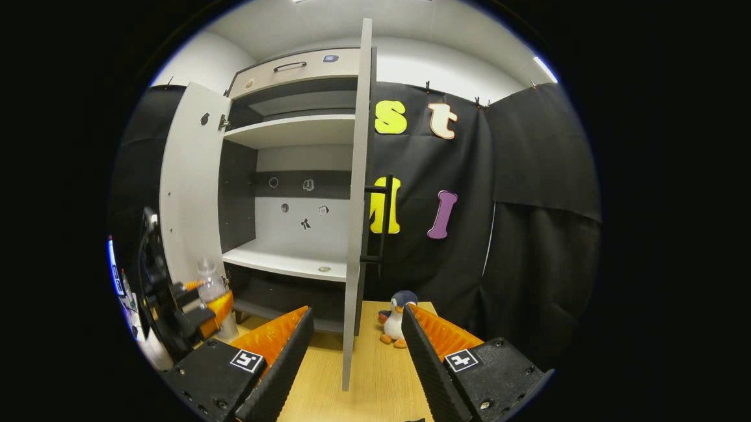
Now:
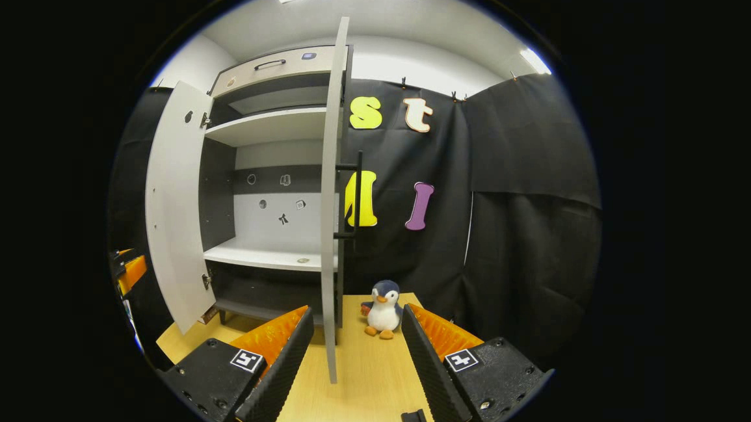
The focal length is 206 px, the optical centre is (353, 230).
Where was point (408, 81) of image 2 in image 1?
[432, 85]
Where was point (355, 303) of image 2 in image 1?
[373, 312]
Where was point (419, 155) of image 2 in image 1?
[444, 162]
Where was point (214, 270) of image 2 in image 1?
[232, 271]
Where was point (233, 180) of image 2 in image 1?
[254, 182]
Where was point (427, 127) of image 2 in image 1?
[452, 134]
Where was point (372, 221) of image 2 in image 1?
[395, 229]
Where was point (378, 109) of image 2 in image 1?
[402, 114]
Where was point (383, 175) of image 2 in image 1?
[407, 183]
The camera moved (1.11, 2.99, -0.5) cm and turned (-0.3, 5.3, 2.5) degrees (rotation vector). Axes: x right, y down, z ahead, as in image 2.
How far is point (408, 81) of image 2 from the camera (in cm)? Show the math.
Same point in image 1: (432, 85)
Lens distortion: too large to triangulate
Estimated depth ≈ 92.6 cm
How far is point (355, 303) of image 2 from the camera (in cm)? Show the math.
Same point in image 1: (373, 312)
Lens distortion: too large to triangulate
Estimated depth ≈ 90.3 cm
